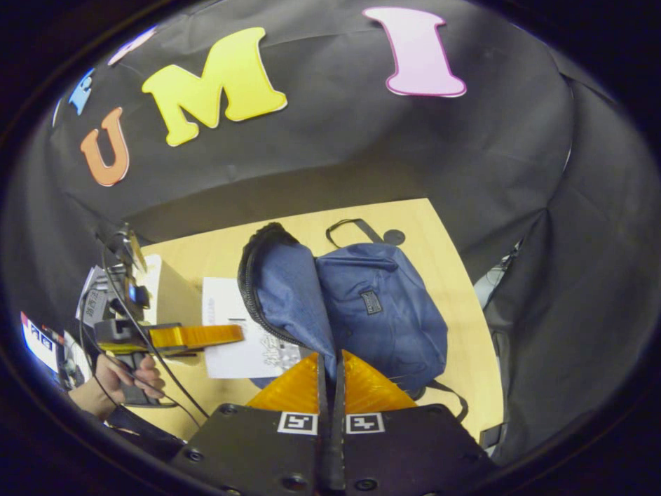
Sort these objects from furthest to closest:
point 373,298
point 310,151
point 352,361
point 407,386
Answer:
point 310,151
point 373,298
point 407,386
point 352,361

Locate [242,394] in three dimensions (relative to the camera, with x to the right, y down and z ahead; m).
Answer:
(-0.182, 0.335, 0.356)

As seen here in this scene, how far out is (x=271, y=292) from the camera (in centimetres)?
15.7

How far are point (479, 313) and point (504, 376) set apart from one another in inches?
34.02

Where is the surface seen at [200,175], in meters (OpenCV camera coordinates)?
(-0.370, -0.248, 0.560)

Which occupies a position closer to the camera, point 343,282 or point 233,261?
point 343,282

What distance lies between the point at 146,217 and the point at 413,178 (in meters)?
0.899

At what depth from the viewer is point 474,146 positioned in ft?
1.537

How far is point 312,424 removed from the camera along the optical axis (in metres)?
0.058

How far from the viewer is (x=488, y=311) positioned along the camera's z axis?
1.029m

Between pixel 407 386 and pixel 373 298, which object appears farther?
pixel 373 298

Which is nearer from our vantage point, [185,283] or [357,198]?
[185,283]

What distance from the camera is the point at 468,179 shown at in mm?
554

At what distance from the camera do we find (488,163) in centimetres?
49.5

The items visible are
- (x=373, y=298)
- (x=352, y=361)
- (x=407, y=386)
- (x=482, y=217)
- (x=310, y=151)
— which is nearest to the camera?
(x=352, y=361)

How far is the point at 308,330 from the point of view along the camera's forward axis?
0.452 feet

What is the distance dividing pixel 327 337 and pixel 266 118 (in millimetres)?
548

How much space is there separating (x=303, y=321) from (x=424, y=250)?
466 millimetres

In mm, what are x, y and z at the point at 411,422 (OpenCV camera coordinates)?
(30, 69, 55)

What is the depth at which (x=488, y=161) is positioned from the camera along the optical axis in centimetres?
49.2

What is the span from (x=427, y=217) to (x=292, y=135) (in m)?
0.430

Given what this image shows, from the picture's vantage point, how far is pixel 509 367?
725mm

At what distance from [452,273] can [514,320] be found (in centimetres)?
77.9
